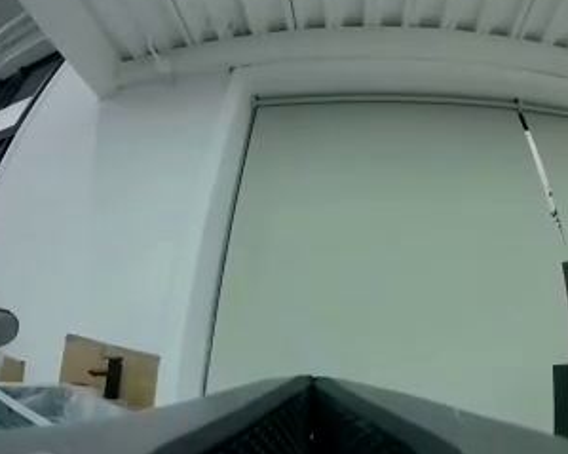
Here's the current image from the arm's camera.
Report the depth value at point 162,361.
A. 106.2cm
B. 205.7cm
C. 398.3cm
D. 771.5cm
A.
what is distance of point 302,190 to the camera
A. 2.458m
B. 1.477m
B.
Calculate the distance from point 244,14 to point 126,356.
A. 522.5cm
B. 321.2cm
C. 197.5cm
C.
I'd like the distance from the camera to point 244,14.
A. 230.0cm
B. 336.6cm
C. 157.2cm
C.
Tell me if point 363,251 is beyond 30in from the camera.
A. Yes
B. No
A.
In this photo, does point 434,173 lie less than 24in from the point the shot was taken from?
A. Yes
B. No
B.
